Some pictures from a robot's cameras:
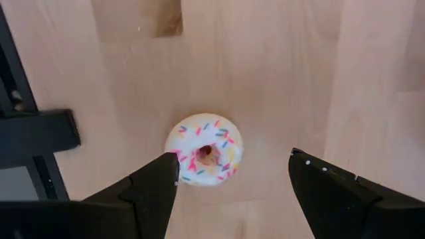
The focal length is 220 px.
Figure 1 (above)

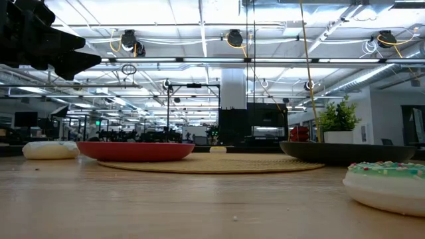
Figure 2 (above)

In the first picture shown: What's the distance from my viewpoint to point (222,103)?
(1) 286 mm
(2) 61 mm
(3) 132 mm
3
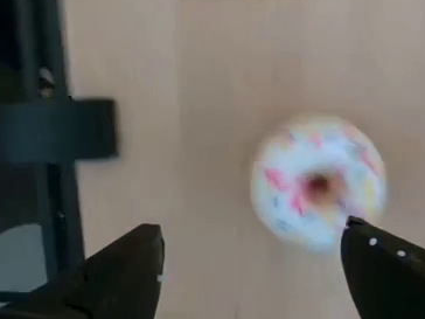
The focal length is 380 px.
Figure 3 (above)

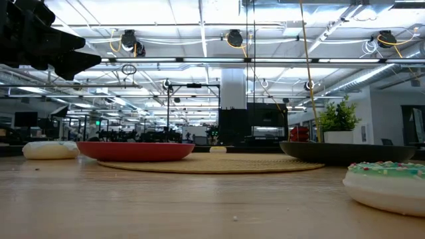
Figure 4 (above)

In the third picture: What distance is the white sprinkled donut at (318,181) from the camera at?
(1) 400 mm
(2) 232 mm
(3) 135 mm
3
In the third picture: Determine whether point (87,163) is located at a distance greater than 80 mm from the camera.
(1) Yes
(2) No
1
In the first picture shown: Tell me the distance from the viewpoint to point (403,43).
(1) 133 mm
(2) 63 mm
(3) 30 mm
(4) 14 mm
1
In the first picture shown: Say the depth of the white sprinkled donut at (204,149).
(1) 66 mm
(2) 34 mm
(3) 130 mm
3
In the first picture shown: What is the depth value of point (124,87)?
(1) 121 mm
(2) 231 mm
1
